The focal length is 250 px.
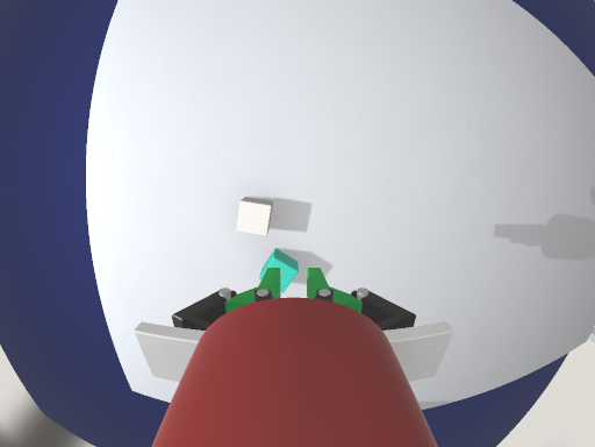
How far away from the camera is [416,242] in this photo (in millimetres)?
314

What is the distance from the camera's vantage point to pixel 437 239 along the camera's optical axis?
0.314m

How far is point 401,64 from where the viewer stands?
260 mm

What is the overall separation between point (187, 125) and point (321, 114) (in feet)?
0.535

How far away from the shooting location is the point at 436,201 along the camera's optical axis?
30.2 centimetres

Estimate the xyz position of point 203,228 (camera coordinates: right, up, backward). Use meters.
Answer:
(-0.118, -0.007, -0.302)

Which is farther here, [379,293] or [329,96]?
[379,293]

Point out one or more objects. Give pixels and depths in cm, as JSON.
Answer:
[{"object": "cube", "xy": [286, 268], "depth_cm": 28.0}, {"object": "block", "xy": [255, 215], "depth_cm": 26.5}]

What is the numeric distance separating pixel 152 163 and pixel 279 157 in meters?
0.166

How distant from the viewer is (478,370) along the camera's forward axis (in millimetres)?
392

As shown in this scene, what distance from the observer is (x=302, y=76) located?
26.3cm

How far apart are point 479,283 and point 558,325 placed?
0.487 meters

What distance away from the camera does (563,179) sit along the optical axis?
0.978ft

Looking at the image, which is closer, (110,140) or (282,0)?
(282,0)

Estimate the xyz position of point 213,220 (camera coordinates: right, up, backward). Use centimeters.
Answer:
(-10.5, 0.4, -30.0)

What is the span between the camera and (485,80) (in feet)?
0.858

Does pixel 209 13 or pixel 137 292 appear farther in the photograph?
pixel 137 292

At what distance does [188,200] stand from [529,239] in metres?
0.568
